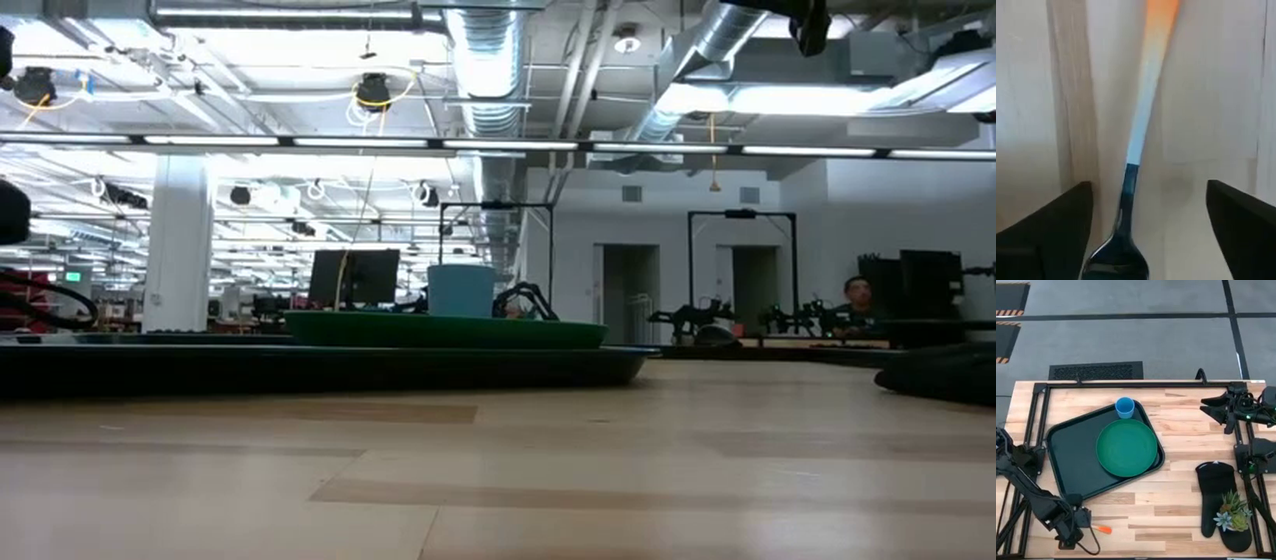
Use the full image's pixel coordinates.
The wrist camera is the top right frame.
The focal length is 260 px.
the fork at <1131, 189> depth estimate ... 0.11 metres
